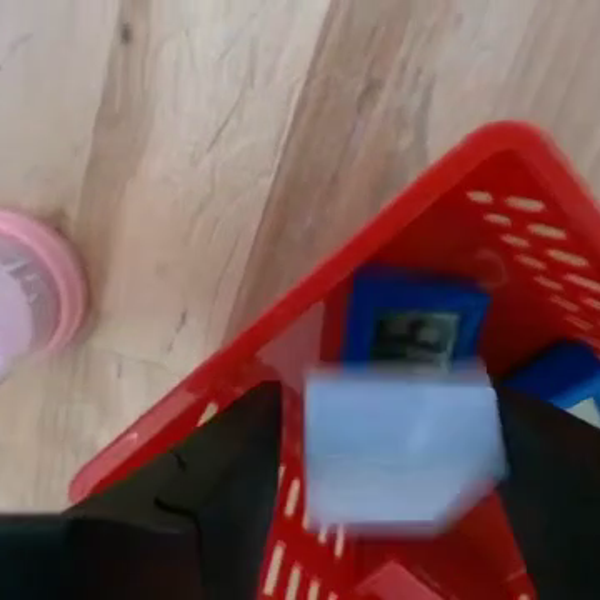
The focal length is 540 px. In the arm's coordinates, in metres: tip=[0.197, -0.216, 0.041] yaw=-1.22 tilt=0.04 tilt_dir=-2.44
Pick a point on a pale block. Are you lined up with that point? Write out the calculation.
Pale block: pixel (397, 445)
Going straight down, the gripper lands at: (381, 399)
Error right in the image ≈ 0.000 m
Error up in the image ≈ 0.003 m
Image right, in the arm's axes = (cos(yaw), sin(yaw)) = (cos(-1.22), sin(-1.22)) = (0.344, -0.939)
Image up, in the arm's axes = (-sin(yaw), cos(yaw)) = (0.939, 0.344)
Move = error right × image right + error up × image up = 0.000 × (0.344, -0.939) + 0.003 × (0.939, 0.344) = (0.003, 0.001) m
Goal = tip + move = (0.197, -0.216) + (0.003, 0.001) = (0.200, -0.215) m
Distance to move = √(0.003² + 0.001²) = 0.003 m
Lined up (within 0.02 m)? 0.003 < 0.02, so yes
